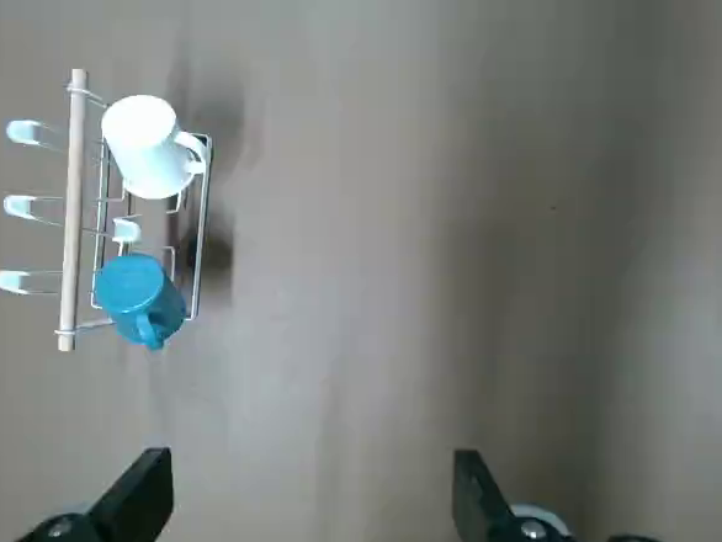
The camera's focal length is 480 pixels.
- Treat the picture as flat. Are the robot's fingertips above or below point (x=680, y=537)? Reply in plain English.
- The robot's fingertips appear above point (x=680, y=537) in the picture.
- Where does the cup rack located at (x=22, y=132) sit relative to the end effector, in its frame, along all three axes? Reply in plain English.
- Estimate: 28.3 centimetres to the left, 16.8 centimetres up and 28.9 centimetres forward.
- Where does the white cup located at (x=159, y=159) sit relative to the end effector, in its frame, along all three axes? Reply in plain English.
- Estimate: 16.4 centimetres to the left, 14.5 centimetres up and 30.0 centimetres forward.
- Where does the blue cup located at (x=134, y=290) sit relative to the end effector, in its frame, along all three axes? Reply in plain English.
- Estimate: 19.0 centimetres to the left, 2.5 centimetres up and 29.3 centimetres forward.
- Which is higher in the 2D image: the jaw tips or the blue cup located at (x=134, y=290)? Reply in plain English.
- The blue cup located at (x=134, y=290) is higher in the 2D image.
